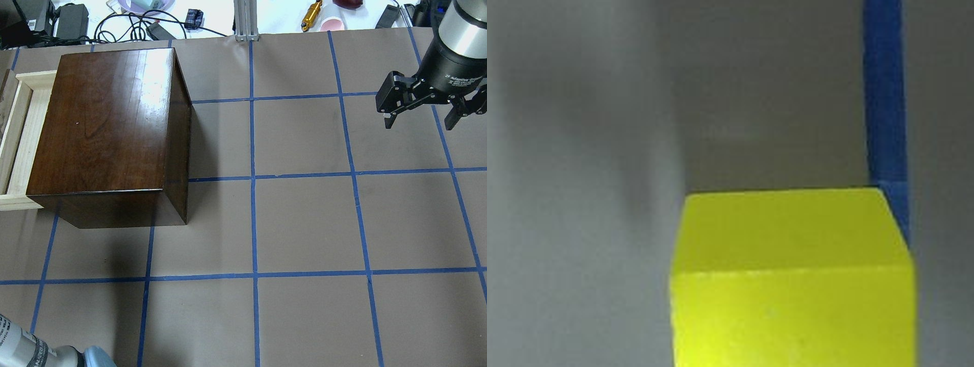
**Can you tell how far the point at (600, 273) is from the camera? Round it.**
9 inches.

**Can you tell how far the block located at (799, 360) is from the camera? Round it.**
7 inches.

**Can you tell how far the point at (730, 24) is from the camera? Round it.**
8 inches.

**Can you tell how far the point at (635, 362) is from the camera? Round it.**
9 inches.

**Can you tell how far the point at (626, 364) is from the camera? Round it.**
9 inches.

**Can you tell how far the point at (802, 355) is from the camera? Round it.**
7 inches.

